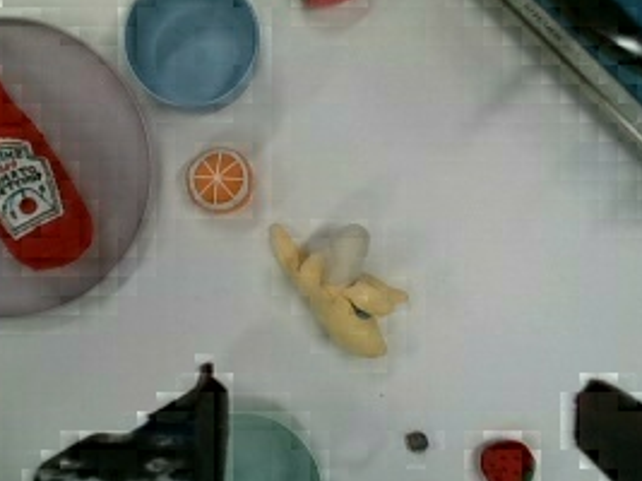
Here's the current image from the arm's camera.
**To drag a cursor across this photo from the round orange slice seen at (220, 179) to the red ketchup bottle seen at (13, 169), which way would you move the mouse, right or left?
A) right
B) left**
B

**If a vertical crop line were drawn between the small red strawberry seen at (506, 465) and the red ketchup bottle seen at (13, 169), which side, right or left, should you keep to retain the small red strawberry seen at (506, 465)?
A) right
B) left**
A

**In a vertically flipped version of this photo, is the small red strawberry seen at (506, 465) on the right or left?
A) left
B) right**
B

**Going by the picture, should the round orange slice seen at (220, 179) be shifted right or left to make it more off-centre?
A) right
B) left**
B

